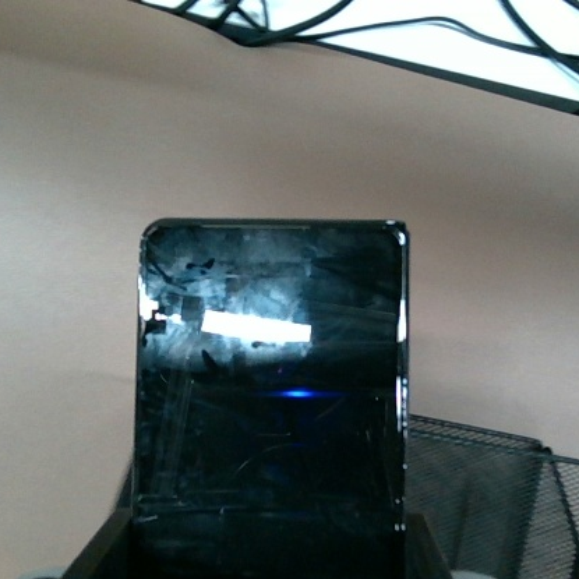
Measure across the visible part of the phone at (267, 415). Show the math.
True size ≈ 7.3 cm
Endpoints: (137, 412), (406, 419)
Apparent size = √((406 - 137)² + (419 - 412)²) = 269 px
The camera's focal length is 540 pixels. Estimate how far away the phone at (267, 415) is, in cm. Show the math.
Depth = focal length × true size / apparent size = 540 × 7.3 / 269 = 14.7 cm
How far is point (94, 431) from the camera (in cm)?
32.5
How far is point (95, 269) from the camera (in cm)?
32.4
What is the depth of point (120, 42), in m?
0.325
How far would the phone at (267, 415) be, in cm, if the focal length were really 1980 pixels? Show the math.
Depth = focal length × true size / apparent size = 1980 × 7.3 / 269 = 53.7 cm
